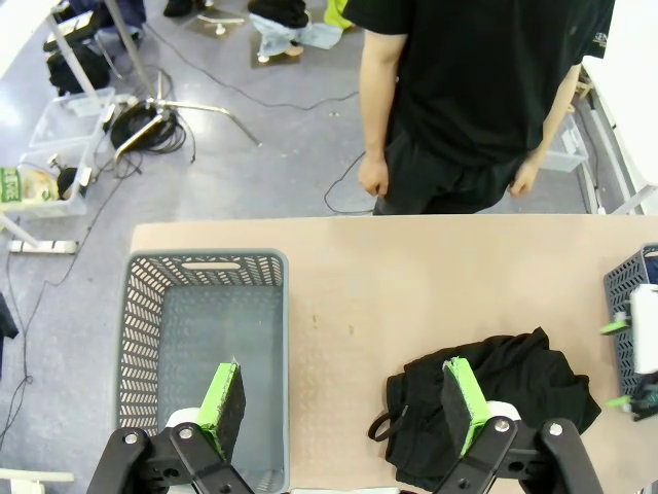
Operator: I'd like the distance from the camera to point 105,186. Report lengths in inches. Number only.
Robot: 63.6
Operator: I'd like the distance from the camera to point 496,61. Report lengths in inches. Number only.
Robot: 19.9
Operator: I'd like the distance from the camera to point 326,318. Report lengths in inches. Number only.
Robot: 21.8
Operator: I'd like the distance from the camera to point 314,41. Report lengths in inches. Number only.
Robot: 79.3
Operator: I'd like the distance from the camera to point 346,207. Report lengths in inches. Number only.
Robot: 62.7
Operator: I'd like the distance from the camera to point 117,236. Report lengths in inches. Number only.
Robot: 59.8
